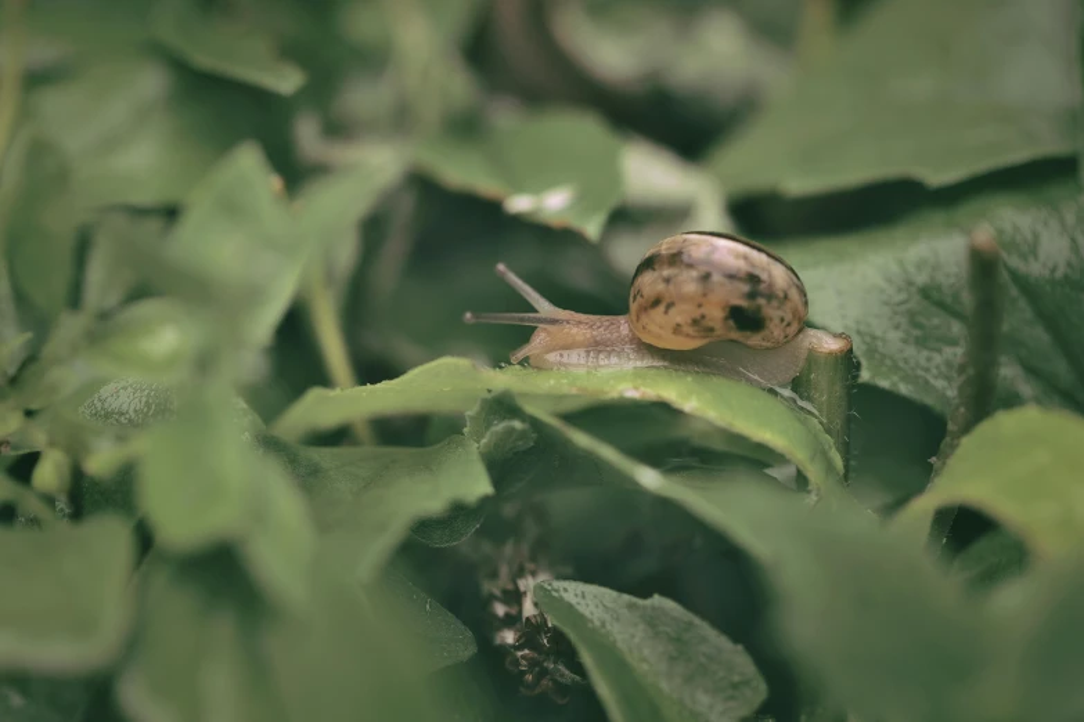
As the crow flies, the plant stem seen at (973,361) to the broad green leaf seen at (566,396) is 1.5 inches.
